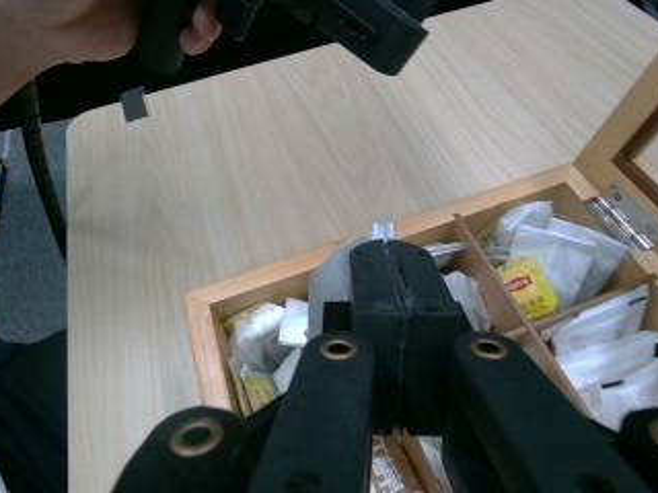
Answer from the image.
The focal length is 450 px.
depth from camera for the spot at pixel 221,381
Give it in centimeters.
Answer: Estimated at 20.2 cm.
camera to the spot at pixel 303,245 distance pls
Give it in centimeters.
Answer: Maybe 33.0 cm.
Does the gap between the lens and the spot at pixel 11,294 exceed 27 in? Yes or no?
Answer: Yes.
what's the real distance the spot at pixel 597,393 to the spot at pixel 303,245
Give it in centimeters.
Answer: About 20.5 cm apart.
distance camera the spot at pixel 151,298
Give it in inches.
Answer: I'd say 12.5 in.
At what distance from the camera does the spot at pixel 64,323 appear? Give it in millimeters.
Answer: Maybe 1031 mm.
